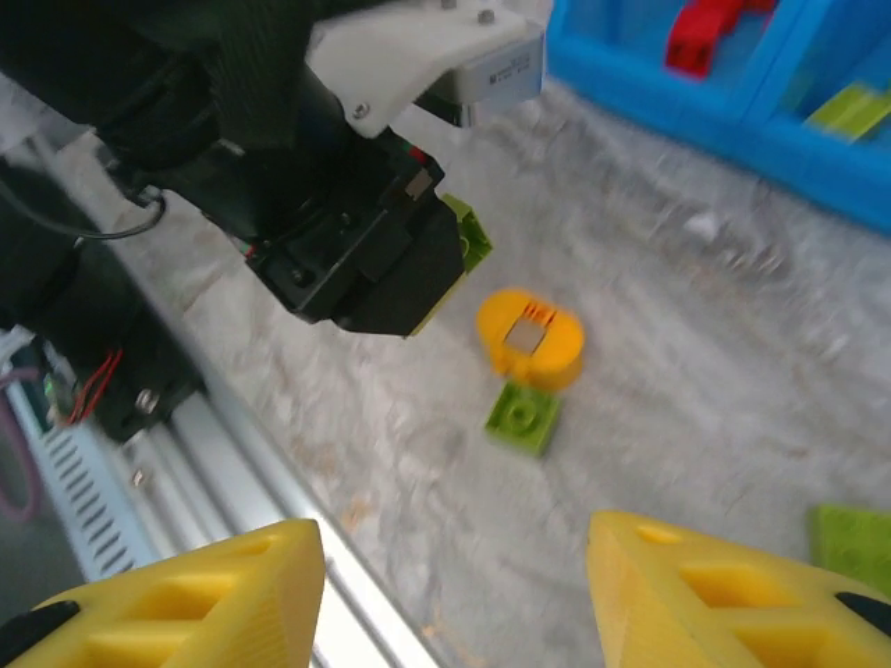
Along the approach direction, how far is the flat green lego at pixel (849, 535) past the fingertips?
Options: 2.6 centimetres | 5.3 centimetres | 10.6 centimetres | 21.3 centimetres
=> 10.6 centimetres
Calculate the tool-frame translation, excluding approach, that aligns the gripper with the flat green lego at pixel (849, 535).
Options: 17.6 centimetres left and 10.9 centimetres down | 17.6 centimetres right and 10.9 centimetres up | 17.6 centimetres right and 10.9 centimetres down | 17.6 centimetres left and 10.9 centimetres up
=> 17.6 centimetres right and 10.9 centimetres down
